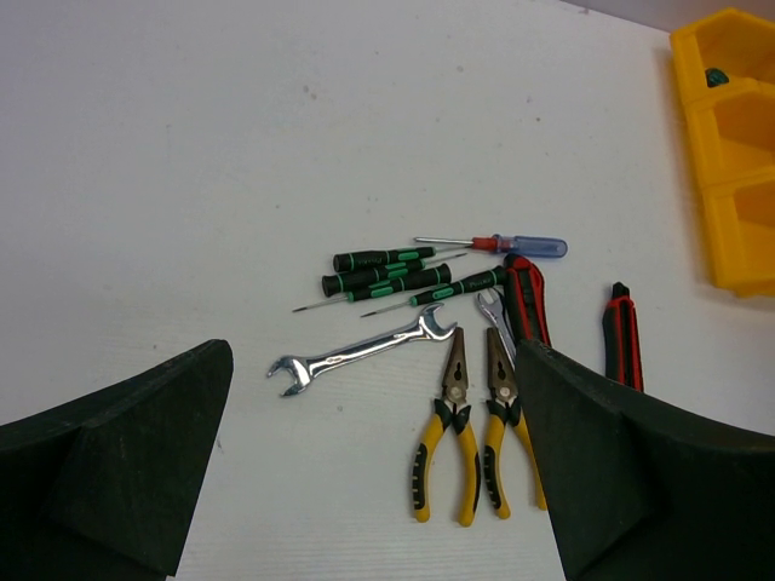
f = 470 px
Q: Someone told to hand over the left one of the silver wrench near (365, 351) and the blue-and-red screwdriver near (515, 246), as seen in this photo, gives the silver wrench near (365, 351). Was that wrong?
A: no
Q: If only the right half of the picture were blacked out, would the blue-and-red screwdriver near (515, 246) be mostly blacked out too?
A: yes
